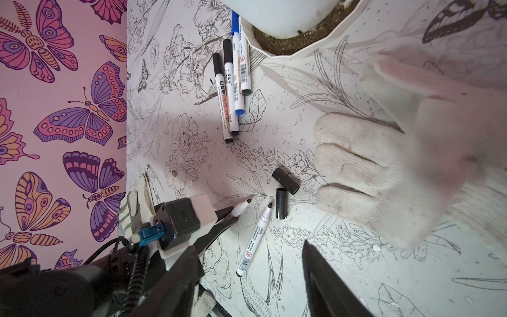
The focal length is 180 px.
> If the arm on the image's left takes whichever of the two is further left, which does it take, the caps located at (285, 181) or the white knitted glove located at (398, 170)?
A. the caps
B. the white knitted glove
A.
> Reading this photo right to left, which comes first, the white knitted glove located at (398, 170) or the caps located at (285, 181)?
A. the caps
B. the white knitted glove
B.
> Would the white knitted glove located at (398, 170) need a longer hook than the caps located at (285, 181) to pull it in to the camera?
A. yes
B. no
B.
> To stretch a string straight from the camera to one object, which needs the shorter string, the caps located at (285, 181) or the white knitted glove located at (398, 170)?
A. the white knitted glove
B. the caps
A.
